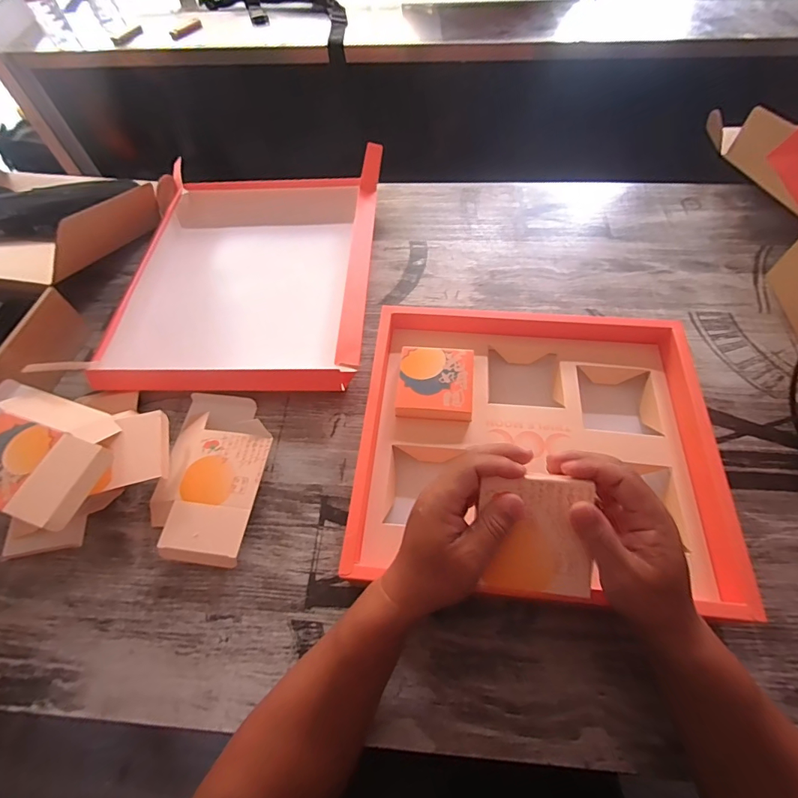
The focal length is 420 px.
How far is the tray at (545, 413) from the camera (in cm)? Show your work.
Endpoints: (338, 566), (754, 568)
Physical size ≈ 45.9 cm
Apparent size = √((754 − 338)² + (568 − 566)²) = 416 px
Distance from the camera = focal length × physical size ÷ apparent size = 420 × 45.9 ÷ 416 = 46.3 cm
